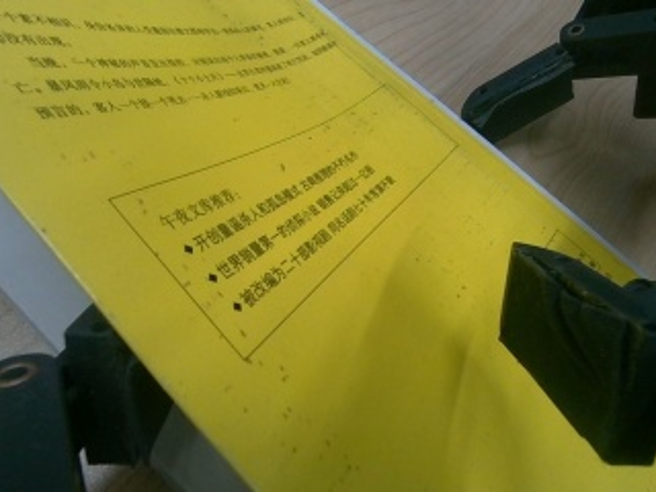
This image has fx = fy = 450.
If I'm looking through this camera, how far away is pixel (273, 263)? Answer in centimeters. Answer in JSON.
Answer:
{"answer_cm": 8.8}
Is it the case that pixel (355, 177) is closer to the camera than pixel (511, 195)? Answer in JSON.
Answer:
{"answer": true}
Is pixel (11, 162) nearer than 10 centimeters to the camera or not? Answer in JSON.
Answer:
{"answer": true}
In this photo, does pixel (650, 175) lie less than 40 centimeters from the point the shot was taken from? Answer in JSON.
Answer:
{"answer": true}
